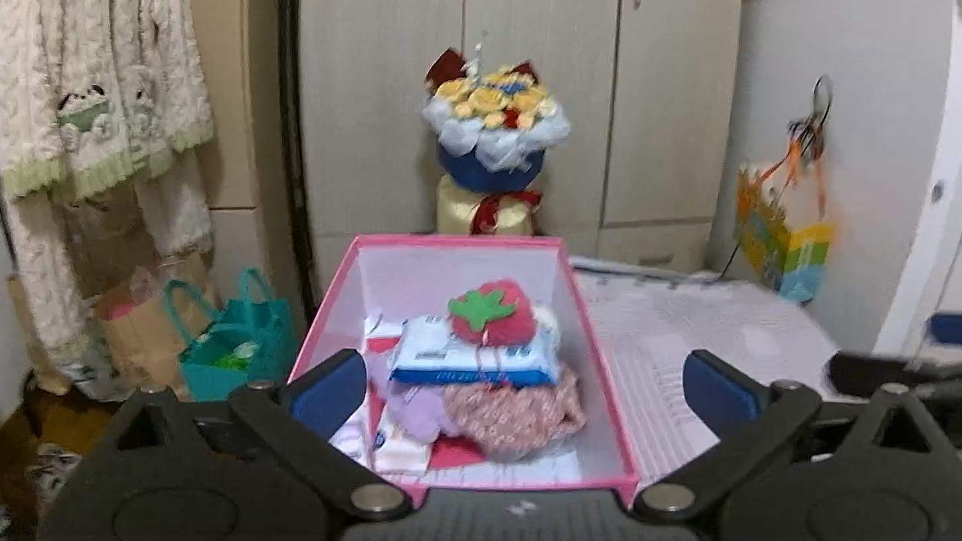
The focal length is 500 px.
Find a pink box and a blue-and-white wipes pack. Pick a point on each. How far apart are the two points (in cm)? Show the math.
Pink box: at (595, 362), depth ~ 33.8 cm
Blue-and-white wipes pack: at (475, 357), depth ~ 35.3 cm
Offset in the image plane ~ 8.5 cm
Depth offset = 35.3 - 33.8 = 1.5 cm
Distance = sqrt(offset in the image plane**2 + depth offset**2) = sqrt(8.5**2 + 1.5**2) = 8.6 cm
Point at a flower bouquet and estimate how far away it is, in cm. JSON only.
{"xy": [495, 141], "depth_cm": 82.3}
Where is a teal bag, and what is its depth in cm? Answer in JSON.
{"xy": [236, 347], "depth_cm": 99.6}
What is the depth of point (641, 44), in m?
1.095
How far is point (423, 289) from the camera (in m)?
0.504
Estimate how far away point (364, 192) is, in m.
1.100
